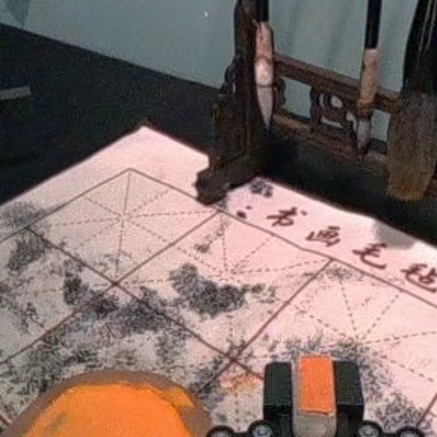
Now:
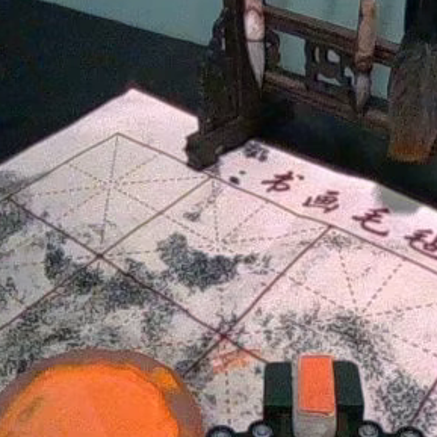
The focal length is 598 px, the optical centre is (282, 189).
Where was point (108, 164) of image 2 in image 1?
[121, 197]
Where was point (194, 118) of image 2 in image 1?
[204, 156]
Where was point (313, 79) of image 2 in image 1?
[317, 122]
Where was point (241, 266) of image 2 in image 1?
[248, 295]
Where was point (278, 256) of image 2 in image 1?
[284, 286]
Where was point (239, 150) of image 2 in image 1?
[246, 186]
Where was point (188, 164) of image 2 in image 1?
[197, 198]
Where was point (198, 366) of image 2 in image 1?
[209, 388]
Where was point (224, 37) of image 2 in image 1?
[235, 81]
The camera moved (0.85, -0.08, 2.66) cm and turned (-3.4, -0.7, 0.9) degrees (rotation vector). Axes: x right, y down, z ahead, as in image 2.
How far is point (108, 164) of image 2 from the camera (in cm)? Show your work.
Same point in image 1: (121, 197)
Lens distortion: small
Corrected for the turn = (121, 197) rotated by (3.4, 0.7, -0.9) degrees = (129, 164)
Disparity in x = 129 - 108 = 21 px
Pixels from centre = 129 - 282 = -153 px
Depth = (focal length * move right - pixels from centre * move ahead) / disparity = (598 * 0.85 - (-153) * 2.66) / 21 = (508.3 - (-406.98)) / 21 = 915.28 / 21 = 43.6 cm
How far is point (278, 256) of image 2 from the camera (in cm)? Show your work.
Same point in image 1: (284, 286)
Lens distortion: small
Corrected for the turn = (284, 286) rotated by (3.4, 0.7, -0.9) degrees = (292, 250)
Disparity in x = 292 - 278 = 14 px
Pixels from centre = 292 - 282 = 10 px
Depth = (focal length * move right - pixels from centre * move ahead) / disparity = (598 * 0.85 - 10 * 2.66) / 14 = (508.3 - 26.6) / 14 = 481.7 / 14 = 34.4 cm
